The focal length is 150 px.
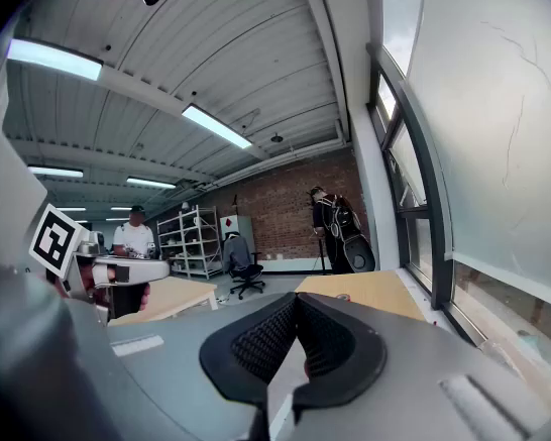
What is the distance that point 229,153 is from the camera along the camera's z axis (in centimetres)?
333.3

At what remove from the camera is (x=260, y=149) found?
3278mm

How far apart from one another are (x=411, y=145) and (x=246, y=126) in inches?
96.29

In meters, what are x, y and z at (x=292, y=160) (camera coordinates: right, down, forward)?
(0.354, -1.338, 3.264)

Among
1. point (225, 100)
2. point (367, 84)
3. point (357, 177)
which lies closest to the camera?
point (367, 84)

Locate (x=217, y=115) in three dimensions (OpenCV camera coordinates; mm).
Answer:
(-923, -1581, 2018)

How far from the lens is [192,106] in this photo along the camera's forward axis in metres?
1.392

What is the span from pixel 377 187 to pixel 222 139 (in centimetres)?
280.7

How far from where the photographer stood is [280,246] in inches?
139.80

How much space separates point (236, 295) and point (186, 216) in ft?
9.866

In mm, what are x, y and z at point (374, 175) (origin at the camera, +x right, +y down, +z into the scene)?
(1202, -563, 1579)

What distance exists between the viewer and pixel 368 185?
1.629 meters

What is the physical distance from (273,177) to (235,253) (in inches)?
76.84

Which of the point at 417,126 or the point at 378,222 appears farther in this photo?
the point at 378,222

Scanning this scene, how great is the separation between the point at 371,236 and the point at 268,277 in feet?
7.997

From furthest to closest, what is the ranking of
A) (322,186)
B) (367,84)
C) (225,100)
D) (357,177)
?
(322,186) > (357,177) > (225,100) > (367,84)

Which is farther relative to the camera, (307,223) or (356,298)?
(307,223)

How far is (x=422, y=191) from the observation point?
3.355ft

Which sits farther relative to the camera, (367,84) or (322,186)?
(322,186)

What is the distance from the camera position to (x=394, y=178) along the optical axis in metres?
1.427

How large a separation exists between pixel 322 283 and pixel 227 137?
2277 millimetres

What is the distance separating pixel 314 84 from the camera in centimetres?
156.4

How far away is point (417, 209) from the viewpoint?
0.950 meters
